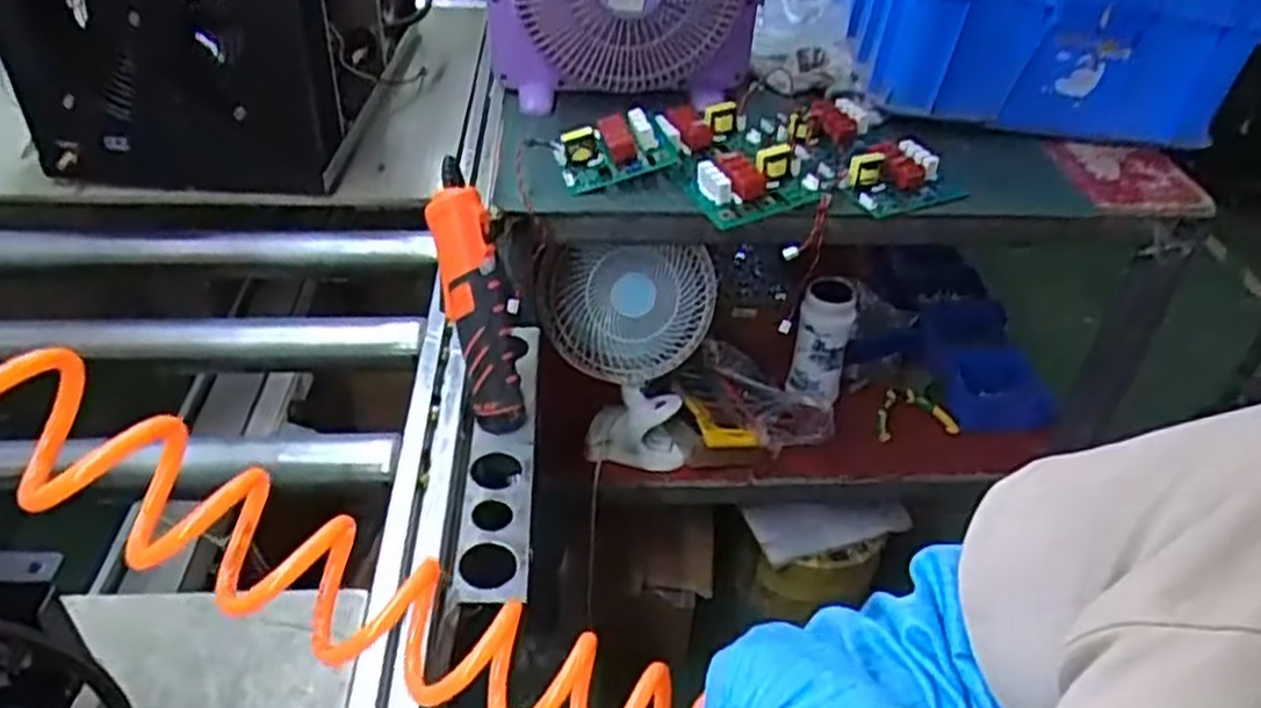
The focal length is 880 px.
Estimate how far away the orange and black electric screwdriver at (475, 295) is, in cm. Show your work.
Edges: (444, 157), (518, 429)
Real span across the line of sight ≈ 22.4 cm
Span in the image = √((518 - 444)² + (429 - 157)²) = 282 px
Depth = focal length × real span / span in the image = 880 × 22.4 / 282 = 69.9 cm
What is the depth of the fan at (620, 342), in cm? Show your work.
Edges: (629, 243), (629, 467)
Real span across the line of sight ≈ 27.5 cm
Span in the image = 467 - 243 = 224 px
Depth = focal length × real span / span in the image = 880 × 27.5 / 224 = 108.0 cm
